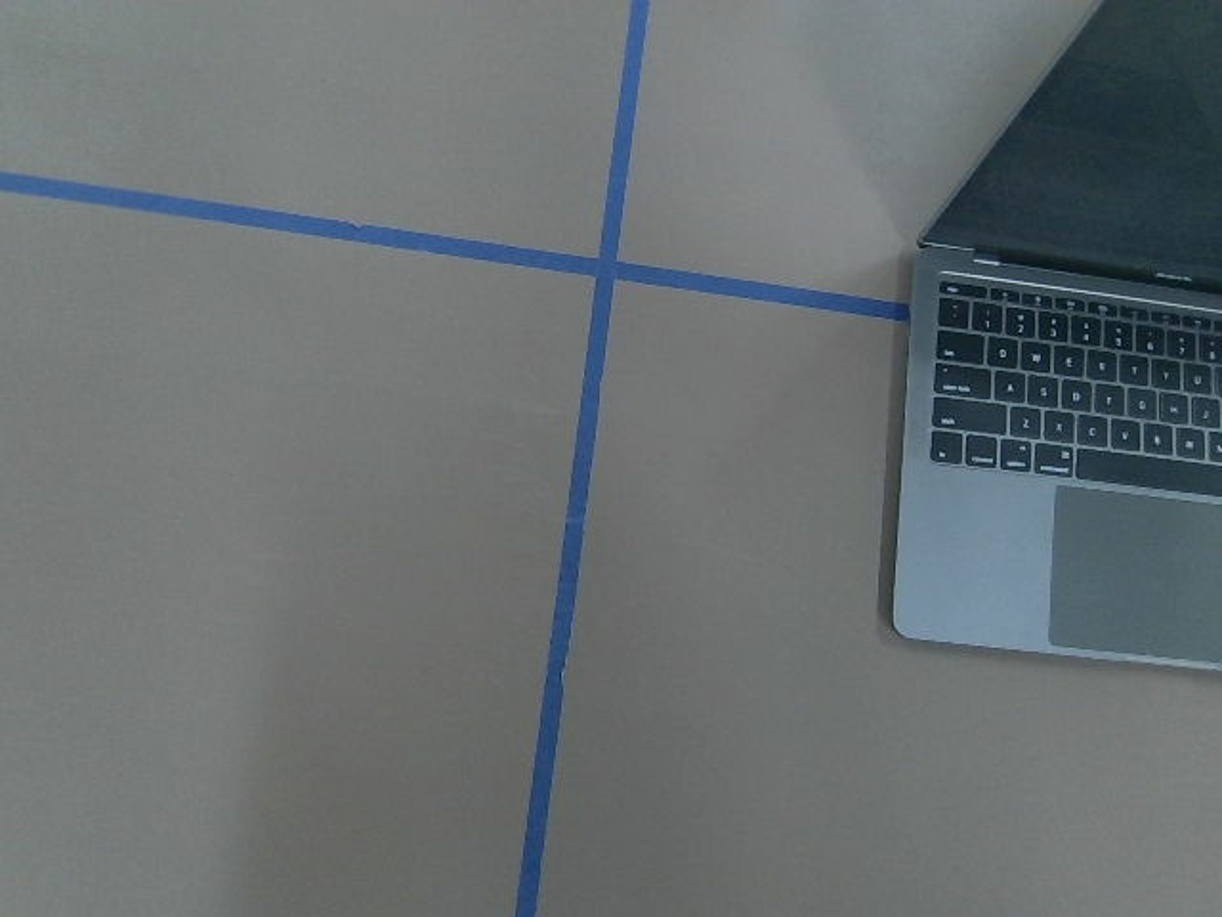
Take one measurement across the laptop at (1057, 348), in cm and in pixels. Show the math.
Actual size ≈ 29.1 cm
Edge pixels: (1057, 62), (1057, 654)
Apparent size = 654 - 62 = 592 px
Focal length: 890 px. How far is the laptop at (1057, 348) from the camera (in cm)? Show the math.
Distance = focal length × actual size / apparent size = 890 × 29.1 / 592 = 43.7 cm
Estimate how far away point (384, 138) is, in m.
0.480
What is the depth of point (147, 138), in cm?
46.9
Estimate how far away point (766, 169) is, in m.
0.496
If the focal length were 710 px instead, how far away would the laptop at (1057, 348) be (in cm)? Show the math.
Distance = focal length × actual size / apparent size = 710 × 29.1 / 592 = 34.9 cm
